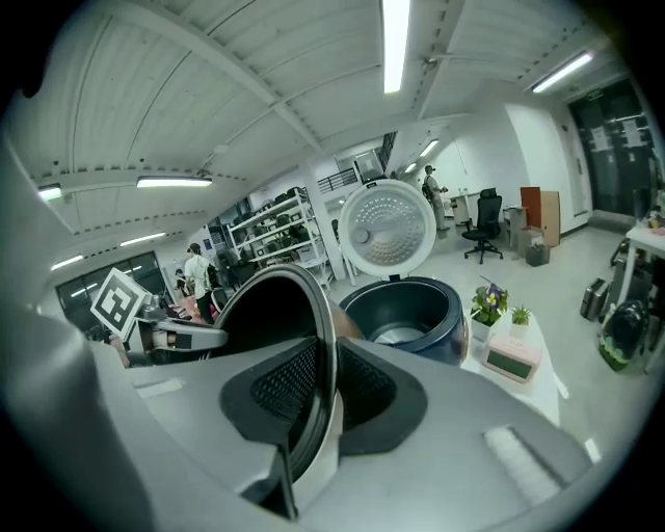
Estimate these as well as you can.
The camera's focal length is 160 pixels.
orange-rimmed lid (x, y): Not in this picture.
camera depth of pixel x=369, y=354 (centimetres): 8
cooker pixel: x=405, y=313
